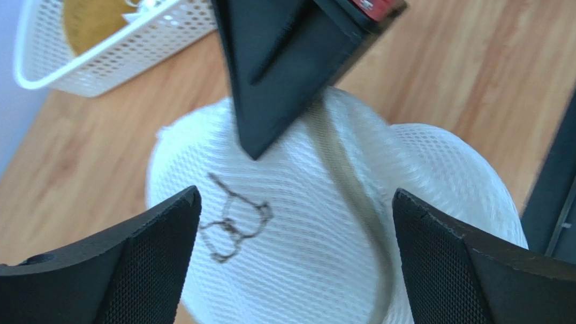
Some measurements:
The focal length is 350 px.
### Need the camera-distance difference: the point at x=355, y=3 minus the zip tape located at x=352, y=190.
Approximately -56 mm.

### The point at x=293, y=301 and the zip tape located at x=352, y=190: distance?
Approximately 69 mm.

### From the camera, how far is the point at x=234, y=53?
Approximately 137 mm.

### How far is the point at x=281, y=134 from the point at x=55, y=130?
Approximately 561 mm.

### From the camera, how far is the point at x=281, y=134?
Approximately 148 mm.

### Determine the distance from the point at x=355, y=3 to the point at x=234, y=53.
Approximately 58 mm.

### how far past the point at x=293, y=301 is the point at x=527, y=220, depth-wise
Approximately 76 mm.

